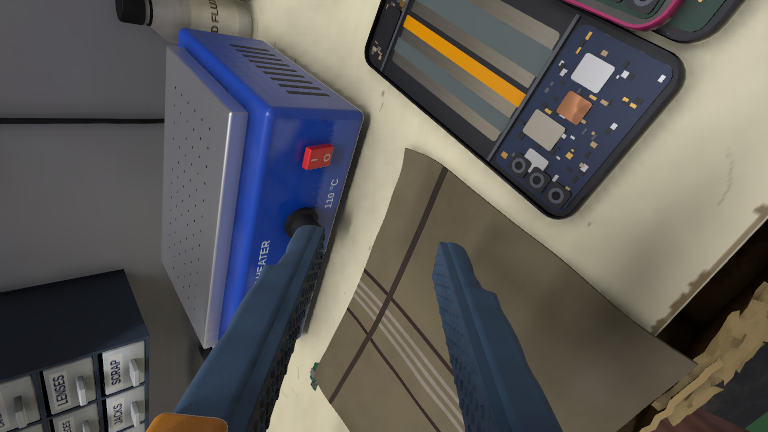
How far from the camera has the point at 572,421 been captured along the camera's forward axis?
18.7cm

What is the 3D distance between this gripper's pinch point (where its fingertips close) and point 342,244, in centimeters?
14.6

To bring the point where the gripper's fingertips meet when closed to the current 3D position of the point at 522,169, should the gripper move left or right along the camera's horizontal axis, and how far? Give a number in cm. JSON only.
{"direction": "right", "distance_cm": 6.5}

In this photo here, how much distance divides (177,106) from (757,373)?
58.7 cm

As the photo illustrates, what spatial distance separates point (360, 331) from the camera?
305 mm

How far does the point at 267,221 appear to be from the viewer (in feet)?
0.843

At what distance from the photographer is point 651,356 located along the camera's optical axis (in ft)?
0.527

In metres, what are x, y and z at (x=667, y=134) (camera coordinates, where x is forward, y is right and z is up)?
(0.148, 0.104, 0.030)

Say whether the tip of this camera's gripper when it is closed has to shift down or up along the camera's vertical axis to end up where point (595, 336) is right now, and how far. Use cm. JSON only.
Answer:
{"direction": "down", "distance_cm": 3.7}

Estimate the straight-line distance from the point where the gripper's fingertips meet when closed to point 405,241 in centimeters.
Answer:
9.0

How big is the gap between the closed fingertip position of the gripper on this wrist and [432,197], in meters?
0.078

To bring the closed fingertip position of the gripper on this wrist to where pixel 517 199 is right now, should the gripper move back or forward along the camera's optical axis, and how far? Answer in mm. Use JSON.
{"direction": "forward", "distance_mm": 28}

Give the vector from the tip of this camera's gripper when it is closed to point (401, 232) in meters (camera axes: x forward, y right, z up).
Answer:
(0.090, 0.013, 0.005)

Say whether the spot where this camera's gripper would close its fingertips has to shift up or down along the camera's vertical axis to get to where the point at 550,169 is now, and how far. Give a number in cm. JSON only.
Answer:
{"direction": "up", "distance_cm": 3.6}

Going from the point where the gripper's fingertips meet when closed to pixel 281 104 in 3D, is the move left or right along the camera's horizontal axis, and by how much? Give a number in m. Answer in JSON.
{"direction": "left", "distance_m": 0.055}

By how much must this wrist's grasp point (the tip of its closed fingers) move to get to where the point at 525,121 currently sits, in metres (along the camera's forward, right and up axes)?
(0.014, 0.066, 0.058)

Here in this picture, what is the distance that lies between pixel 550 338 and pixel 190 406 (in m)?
0.166

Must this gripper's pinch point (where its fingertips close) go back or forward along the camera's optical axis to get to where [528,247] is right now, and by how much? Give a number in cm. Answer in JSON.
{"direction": "forward", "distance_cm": 2.6}

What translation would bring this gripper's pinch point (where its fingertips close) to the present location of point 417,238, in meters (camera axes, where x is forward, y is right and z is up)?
(0.080, 0.022, 0.001)

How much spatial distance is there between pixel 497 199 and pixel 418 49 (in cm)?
9.4
